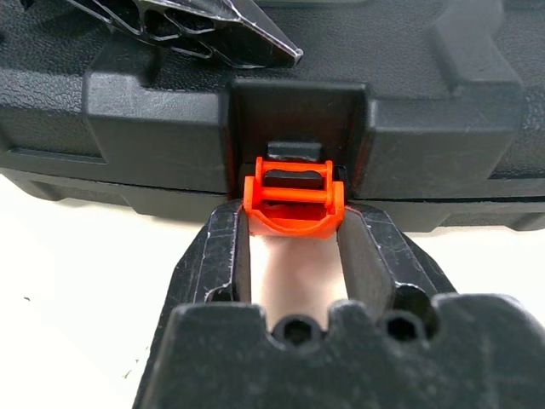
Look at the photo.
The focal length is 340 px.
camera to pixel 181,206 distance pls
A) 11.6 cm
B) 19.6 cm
A
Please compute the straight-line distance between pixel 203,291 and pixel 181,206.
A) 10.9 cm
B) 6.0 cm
B
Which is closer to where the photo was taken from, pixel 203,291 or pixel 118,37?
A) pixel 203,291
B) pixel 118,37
A
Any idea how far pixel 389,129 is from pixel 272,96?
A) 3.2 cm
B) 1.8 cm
A
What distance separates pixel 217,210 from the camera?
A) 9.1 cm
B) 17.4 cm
A
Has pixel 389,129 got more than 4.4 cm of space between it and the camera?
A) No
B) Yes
B
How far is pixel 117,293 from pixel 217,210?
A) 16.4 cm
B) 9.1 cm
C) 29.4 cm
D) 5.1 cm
D
